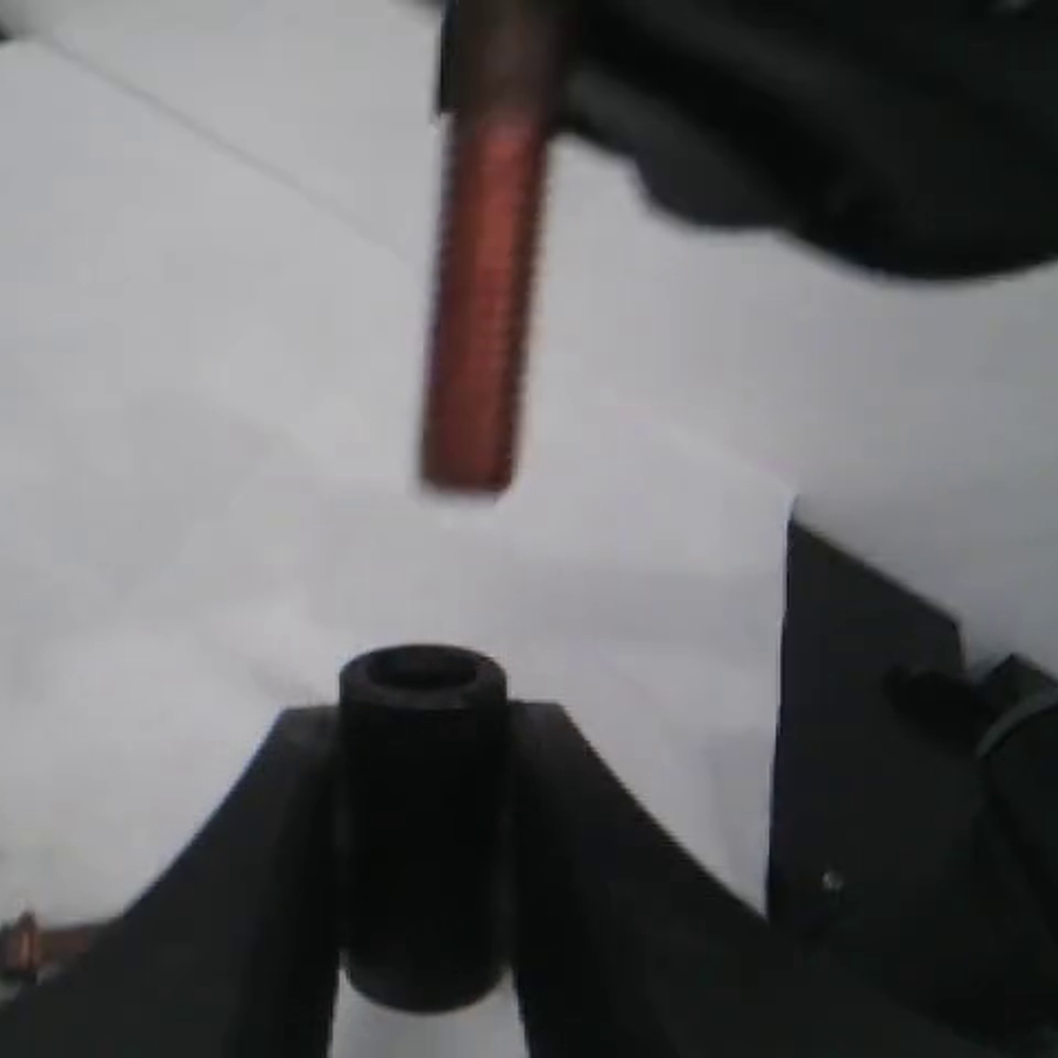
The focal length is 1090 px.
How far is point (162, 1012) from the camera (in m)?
0.065
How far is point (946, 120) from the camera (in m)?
0.131
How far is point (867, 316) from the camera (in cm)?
62.6
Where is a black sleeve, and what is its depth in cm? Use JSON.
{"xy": [426, 827], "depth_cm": 10.3}
